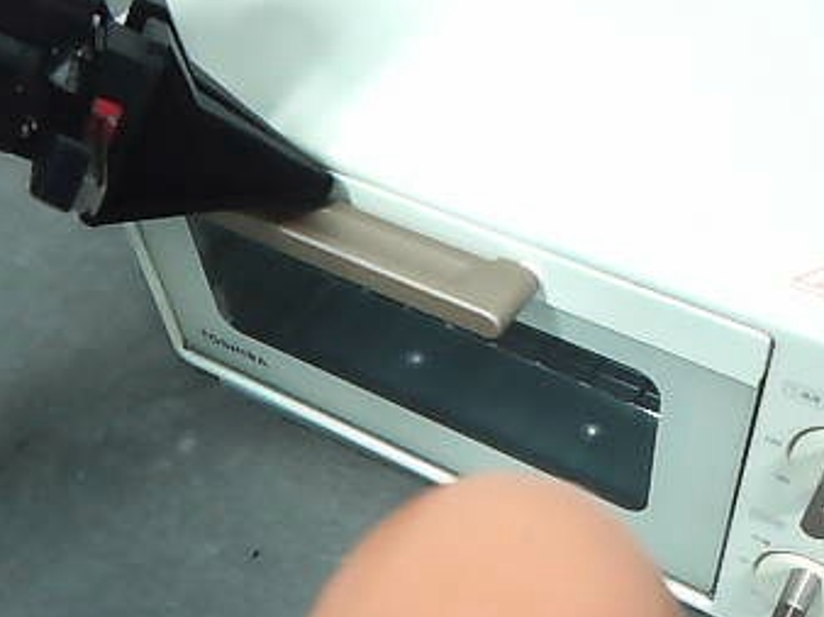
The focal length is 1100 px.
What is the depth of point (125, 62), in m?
0.34
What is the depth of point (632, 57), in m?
0.42
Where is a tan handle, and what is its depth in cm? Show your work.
Pixel: (364, 249)
Opposite edges: (361, 284), (386, 223)
Size in the image = sqrt((386 - 361)^2 + (284 - 223)^2) = 66 px
Actual size: about 2.3 cm
Distance = focal length * actual size / size in the image = 1100 * 2.3 / 66 = 38.3 cm
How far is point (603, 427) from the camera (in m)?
0.53
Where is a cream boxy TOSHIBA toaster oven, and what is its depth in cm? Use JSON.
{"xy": [698, 230], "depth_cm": 35.5}
